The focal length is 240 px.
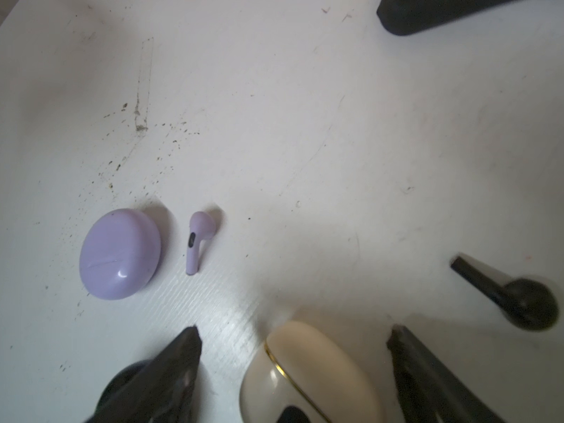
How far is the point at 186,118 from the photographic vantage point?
6.55 inches

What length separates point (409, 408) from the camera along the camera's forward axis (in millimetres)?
83

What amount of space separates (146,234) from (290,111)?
105 millimetres

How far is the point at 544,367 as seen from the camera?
80 millimetres

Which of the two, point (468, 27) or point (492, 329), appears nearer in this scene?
point (492, 329)

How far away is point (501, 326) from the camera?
8.7cm

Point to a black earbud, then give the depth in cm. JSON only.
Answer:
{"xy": [519, 296], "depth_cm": 8.0}

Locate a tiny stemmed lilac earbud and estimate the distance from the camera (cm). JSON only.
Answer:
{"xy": [198, 238], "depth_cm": 12.7}

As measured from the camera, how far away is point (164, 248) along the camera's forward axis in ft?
0.486

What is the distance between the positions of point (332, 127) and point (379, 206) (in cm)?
4.8

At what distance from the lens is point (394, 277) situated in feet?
0.335

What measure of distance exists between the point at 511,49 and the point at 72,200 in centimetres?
28.8

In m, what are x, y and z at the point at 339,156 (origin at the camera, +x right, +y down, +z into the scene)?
(0.031, -0.027, 0.122)

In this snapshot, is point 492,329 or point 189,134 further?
point 189,134

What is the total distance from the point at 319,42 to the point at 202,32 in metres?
0.097

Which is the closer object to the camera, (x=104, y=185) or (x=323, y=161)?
(x=323, y=161)

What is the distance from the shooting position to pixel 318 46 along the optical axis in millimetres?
142

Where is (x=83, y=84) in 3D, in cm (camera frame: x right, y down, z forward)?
(-17.8, -10.7, 22.2)

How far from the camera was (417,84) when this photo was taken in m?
0.116
